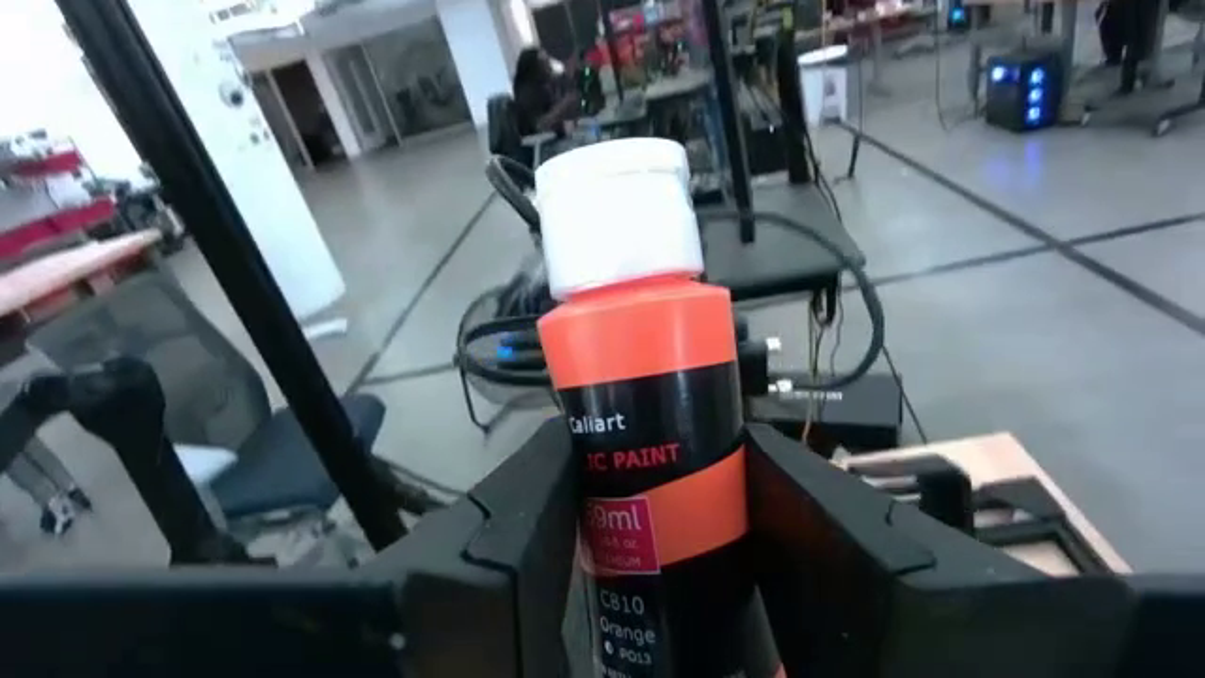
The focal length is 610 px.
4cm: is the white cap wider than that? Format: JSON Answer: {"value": false}
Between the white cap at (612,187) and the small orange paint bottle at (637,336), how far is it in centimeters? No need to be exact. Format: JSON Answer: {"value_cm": 2}
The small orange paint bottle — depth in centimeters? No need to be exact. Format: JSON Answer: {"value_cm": 9}
